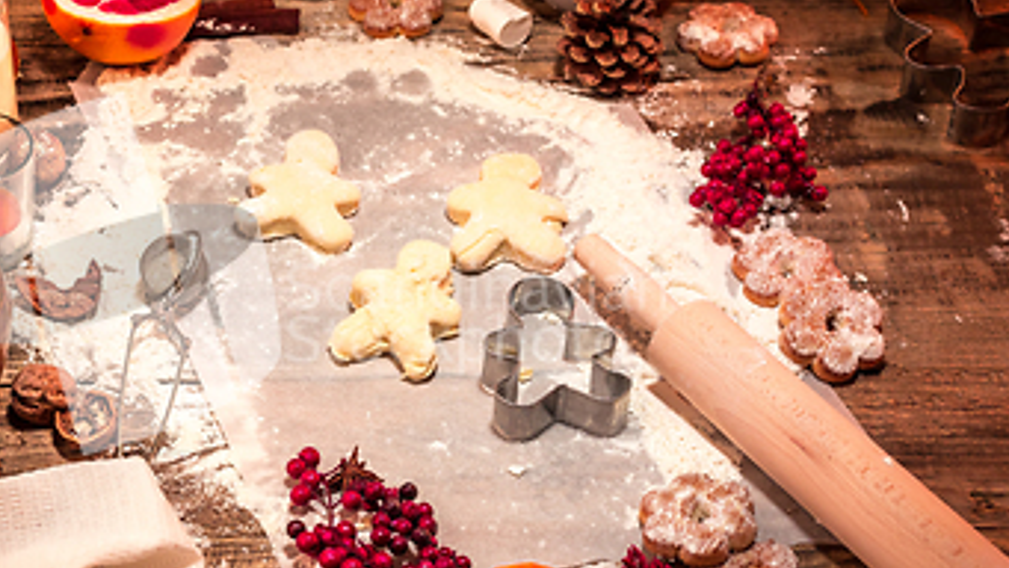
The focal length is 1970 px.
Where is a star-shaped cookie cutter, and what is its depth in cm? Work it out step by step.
Position in the image: (528, 353)
Edges: (513, 285), (590, 433)
Span in the image = sqrt((590 - 513)**2 + (433 - 285)**2) = 167 px
Physical span ~ 8.4 cm
Distance = focal length * physical span / span in the image = 1970 * 8.4 / 167 = 99.1 cm
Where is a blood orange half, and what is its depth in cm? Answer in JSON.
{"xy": [116, 4], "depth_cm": 113.4}
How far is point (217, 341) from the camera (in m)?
1.017
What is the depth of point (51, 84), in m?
1.161
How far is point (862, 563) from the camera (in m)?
0.929
